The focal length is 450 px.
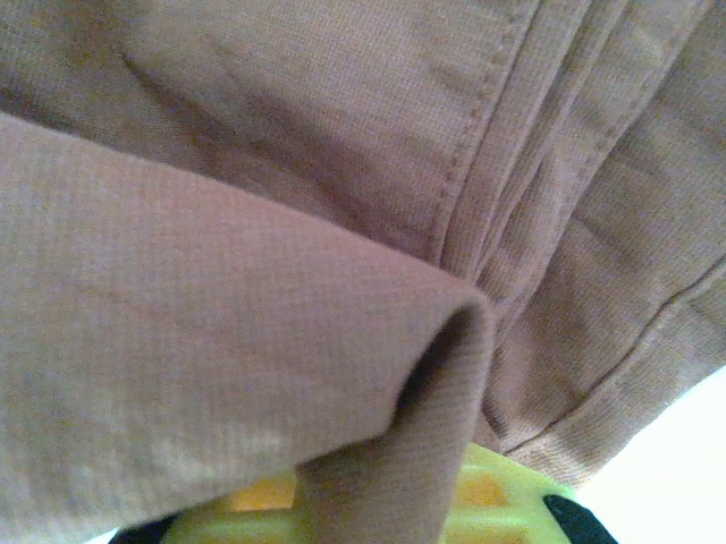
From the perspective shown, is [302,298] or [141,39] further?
[141,39]

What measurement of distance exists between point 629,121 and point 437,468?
0.068m

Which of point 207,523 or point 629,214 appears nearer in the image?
point 207,523

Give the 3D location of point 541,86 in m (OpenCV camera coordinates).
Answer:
(0.033, -0.035, 0.081)

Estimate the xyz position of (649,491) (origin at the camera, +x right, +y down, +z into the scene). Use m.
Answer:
(0.064, 0.048, 0.098)

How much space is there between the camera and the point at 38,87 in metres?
0.100

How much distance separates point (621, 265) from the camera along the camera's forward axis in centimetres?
8.6

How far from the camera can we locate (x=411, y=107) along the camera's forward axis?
8.6cm

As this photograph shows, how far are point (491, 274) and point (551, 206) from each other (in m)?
0.018

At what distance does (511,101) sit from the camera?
8.2 centimetres

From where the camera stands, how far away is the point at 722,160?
75 mm

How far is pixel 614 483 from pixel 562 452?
0.55 inches

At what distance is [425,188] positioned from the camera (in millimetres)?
92

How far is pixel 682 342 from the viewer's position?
0.279 feet

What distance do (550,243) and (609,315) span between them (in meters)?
0.018

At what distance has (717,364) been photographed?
8.4 centimetres

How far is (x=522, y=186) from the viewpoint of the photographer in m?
0.087

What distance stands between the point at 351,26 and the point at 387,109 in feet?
0.062

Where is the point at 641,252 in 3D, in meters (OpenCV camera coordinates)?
(0.052, -0.005, 0.083)

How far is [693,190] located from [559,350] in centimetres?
3.9
